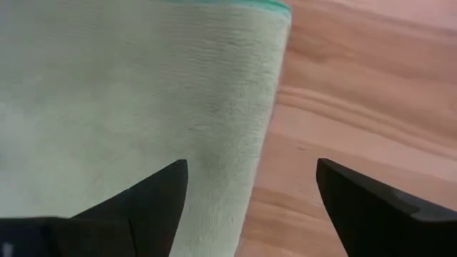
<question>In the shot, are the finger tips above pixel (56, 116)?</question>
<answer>no</answer>
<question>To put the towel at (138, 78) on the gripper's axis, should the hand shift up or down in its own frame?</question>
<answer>up</answer>
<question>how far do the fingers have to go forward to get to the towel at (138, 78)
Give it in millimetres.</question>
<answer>52</answer>
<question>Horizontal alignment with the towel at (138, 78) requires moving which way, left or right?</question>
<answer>left</answer>
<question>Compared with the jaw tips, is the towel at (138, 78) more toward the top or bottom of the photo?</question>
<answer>top</answer>
